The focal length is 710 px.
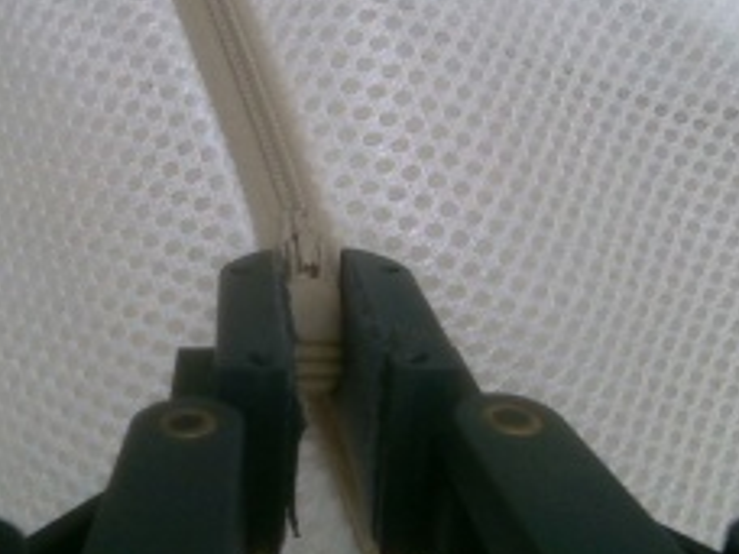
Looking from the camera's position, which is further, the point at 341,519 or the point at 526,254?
the point at 526,254

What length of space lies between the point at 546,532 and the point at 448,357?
24 millimetres

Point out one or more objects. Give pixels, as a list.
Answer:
- zipper slider (306, 299)

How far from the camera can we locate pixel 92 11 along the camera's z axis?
0.386 feet

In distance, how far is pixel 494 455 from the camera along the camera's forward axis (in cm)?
6.8

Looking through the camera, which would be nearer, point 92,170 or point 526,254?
point 92,170

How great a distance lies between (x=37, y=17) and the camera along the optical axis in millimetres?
119

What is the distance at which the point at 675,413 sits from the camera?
0.471ft

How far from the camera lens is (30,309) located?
0.11 m

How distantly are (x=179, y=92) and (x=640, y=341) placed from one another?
9.8cm

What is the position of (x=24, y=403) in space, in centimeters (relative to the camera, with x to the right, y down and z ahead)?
(-5.7, 2.1, 11.0)

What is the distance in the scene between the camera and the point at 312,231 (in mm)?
114

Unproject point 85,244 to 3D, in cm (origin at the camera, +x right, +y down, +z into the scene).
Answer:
(-4.7, -0.5, 11.0)

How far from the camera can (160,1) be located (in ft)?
0.40

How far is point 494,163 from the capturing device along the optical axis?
137mm

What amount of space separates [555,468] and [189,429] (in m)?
0.03

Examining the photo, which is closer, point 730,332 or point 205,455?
point 205,455
